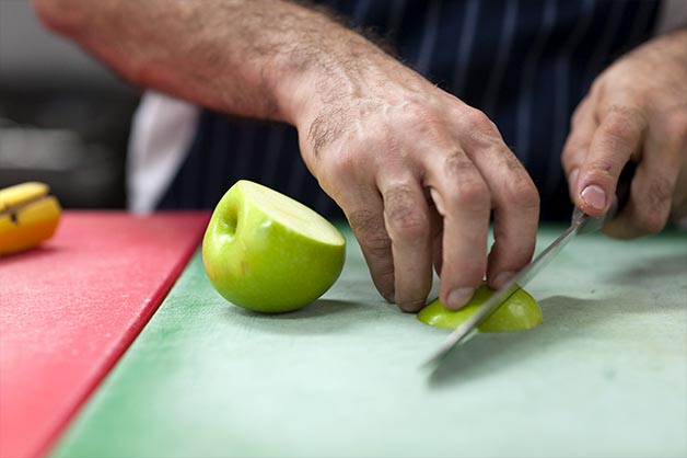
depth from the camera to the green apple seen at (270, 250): 25.5 in.
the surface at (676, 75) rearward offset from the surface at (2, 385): 11.6 in.
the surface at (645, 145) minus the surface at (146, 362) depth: 8.9 in.
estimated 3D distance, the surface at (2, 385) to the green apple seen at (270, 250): 6.2 in.
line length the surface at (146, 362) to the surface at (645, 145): 15.0 in.
